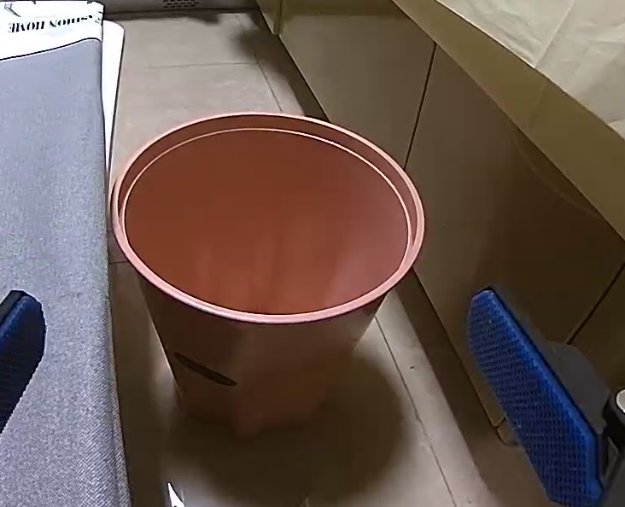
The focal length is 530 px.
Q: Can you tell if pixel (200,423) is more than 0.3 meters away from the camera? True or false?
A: True.
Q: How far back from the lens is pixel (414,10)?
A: 40.2 centimeters.
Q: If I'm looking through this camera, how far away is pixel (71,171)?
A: 33.1 centimeters.
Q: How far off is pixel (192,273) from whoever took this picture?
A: 55.5 centimeters.
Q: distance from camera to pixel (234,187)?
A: 52.0 centimeters.
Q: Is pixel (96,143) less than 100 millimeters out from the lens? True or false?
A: False.
